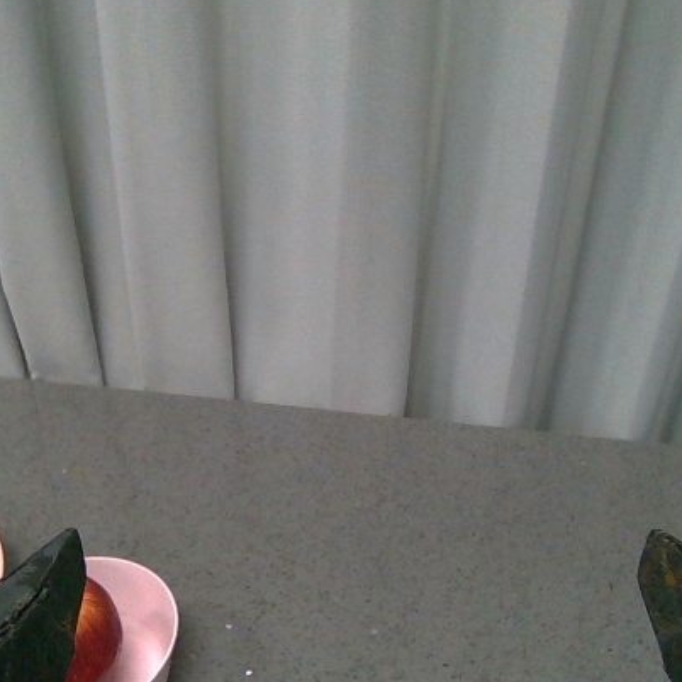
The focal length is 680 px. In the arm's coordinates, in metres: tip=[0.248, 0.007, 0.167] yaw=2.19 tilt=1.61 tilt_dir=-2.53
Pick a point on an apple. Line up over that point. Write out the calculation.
Apple: pixel (99, 631)
Where the gripper would land: below the picture
Gap right in the picture ~ -0.121 m
Gap up in the picture ~ 0.188 m
Picture right, in the arm's axes = (cos(yaw), sin(yaw)) = (cos(2.19), sin(2.19)) = (-0.580, 0.814)
Picture up, in the arm's axes = (-sin(yaw), cos(yaw)) = (-0.814, -0.580)
Move = gap right * picture right + gap up * picture up = -0.121 * (-0.580, 0.814) + 0.188 * (-0.814, -0.580) = (-0.083, -0.208) m
Target = tip + move = (0.248, 0.007) + (-0.083, -0.208) = (0.165, -0.201) m
Distance to move = sqrt((-0.083)**2 + (-0.208)**2) = 0.224 m
Lined up to begin with (within 0.02 m)? 0.224 >= 0.02, so no
